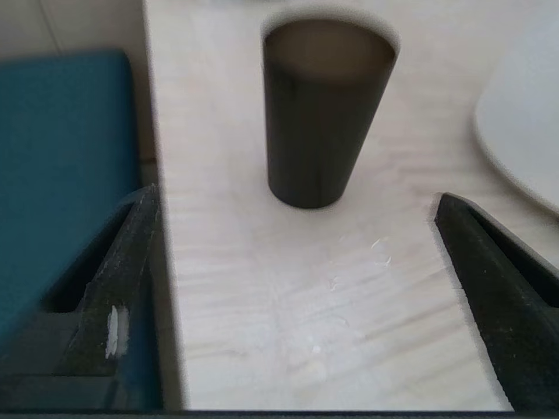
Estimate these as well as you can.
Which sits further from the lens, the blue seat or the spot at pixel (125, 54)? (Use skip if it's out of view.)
the spot at pixel (125, 54)
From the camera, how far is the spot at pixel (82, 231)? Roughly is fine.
roughly 60cm
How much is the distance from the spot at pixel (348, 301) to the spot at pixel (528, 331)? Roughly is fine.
roughly 16cm
